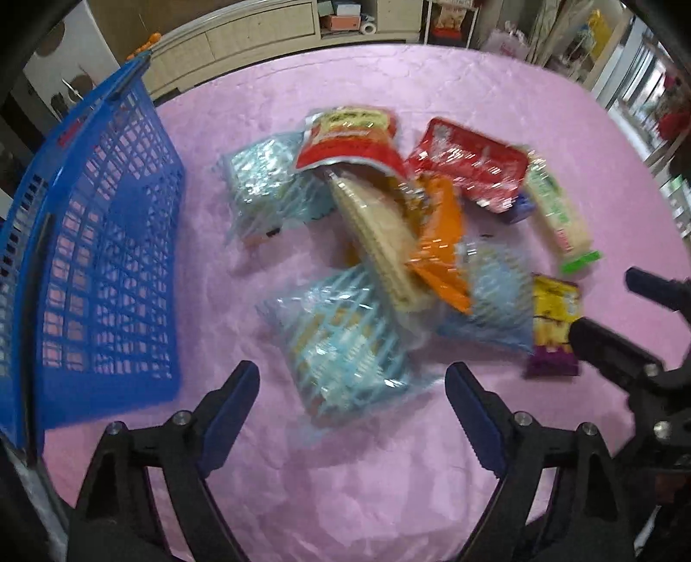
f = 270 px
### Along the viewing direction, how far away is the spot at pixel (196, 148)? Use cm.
about 17.6 cm

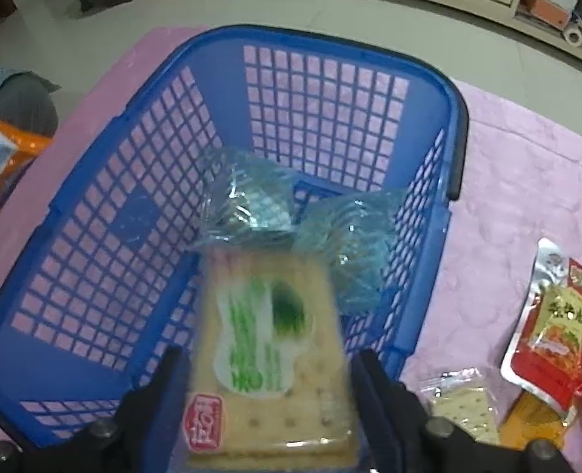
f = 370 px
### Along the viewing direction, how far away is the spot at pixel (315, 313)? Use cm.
about 11.8 cm

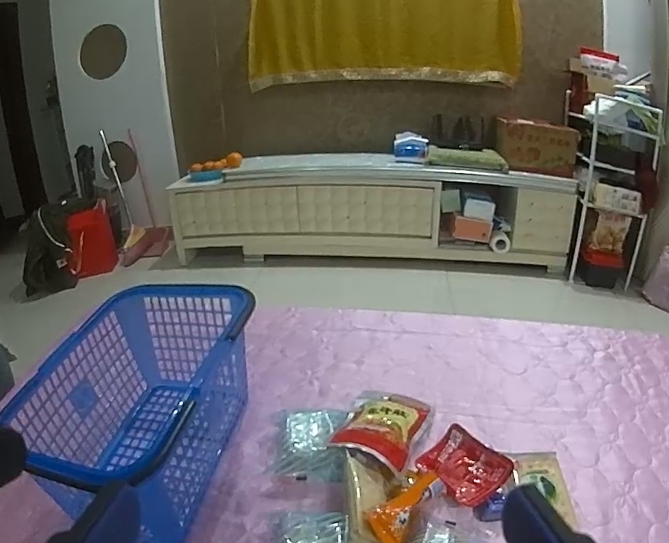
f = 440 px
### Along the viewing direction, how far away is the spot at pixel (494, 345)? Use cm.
about 54.9 cm

